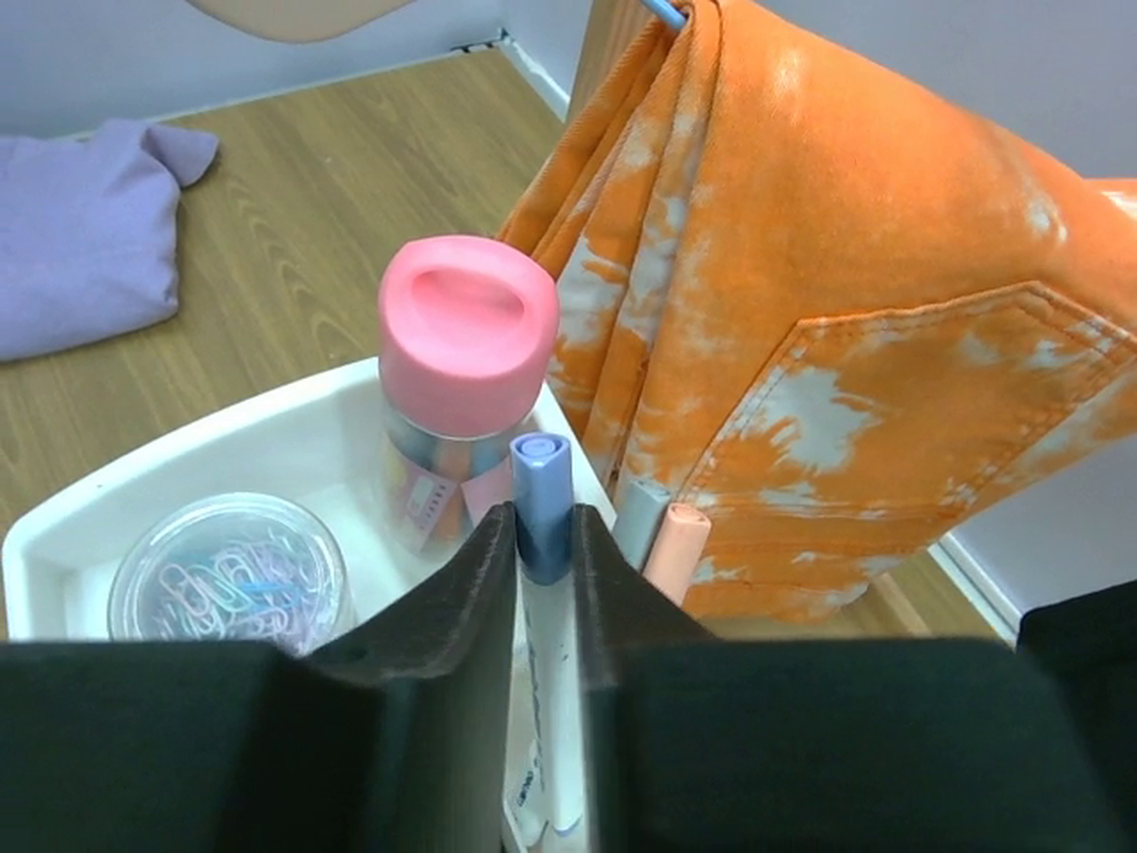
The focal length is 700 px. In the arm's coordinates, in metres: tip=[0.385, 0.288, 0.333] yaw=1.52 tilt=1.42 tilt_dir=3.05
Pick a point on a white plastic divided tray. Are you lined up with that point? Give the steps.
White plastic divided tray: pixel (297, 443)
Where the gripper would land if it went straight down: (544, 522)
Offset right in the image ≈ -0.068 m
Offset up in the image ≈ 0.051 m
Image right, in the arm's axes = (cos(yaw), sin(yaw)) = (cos(1.52), sin(1.52)) = (0.051, 0.999)
Image up, in the arm's axes = (-sin(yaw), cos(yaw)) = (-0.999, 0.051)
Move = offset right × image right + offset up × image up = -0.068 × (0.051, 0.999) + 0.051 × (-0.999, 0.051) = (-0.054, -0.065) m
Target = tip + move = (0.385, 0.288) + (-0.054, -0.065) = (0.331, 0.223) m
Distance to move = √((-0.054)² + (-0.065)²) = 0.085 m
Lined up (within 0.02 m)? 0.085 ≥ 0.02, so no
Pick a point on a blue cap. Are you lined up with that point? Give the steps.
Blue cap: pixel (542, 454)
Where the gripper would land if it went straight down: (544, 522)
Offset right in the image ≈ -0.004 m
Offset up in the image ≈ 0.005 m
Image right, in the arm's axes = (cos(yaw), sin(yaw)) = (cos(1.52), sin(1.52)) = (0.051, 0.999)
Image up, in the arm's axes = (-sin(yaw), cos(yaw)) = (-0.999, 0.051)
Move = offset right × image right + offset up × image up = -0.004 × (0.051, 0.999) + 0.005 × (-0.999, 0.051) = (-0.005, -0.004) m
Target = tip + move = (0.385, 0.288) + (-0.005, -0.004) = (0.380, 0.284) m
Distance to move = √((-0.005)² + (-0.004)²) = 0.006 m
Lined up (within 0.02 m)? 0.006 < 0.02, so yes
